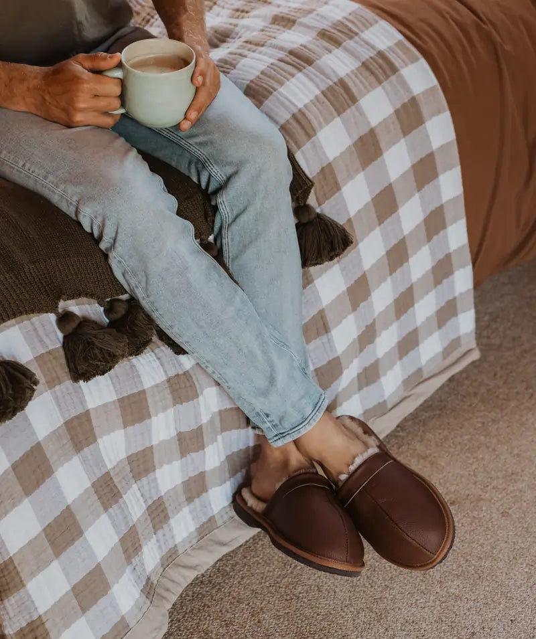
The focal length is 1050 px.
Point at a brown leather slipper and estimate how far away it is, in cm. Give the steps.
Pixel: (396, 508)
Opposite edges: (340, 418), (436, 564)
Size in pixels = √((436 − 340)² + (564 − 418)²) = 175 px
True size ≈ 24.2 cm
Distance = focal length × true size / size in pixels = 1050 × 24.2 / 175 = 145.2 cm
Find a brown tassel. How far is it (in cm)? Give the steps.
Pixel: (90, 346)
Opposite edges: (57, 319), (113, 366)
Size in pixels = √((113 − 57)² + (366 − 319)²) = 73 px
True size ≈ 9.3 cm
Distance = focal length × true size / size in pixels = 1050 × 9.3 / 73 = 133.8 cm
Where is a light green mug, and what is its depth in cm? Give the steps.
Pixel: (154, 86)
Opposite edges: (153, 38), (158, 128)
Size in pixels = √((158 − 153)² + (128 − 38)²) = 90 px
True size ≈ 11.3 cm
Distance = focal length × true size / size in pixels = 1050 × 11.3 / 90 = 131.8 cm
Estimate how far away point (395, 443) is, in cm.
171.6
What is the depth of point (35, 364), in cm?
131.9
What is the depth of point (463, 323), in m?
1.779
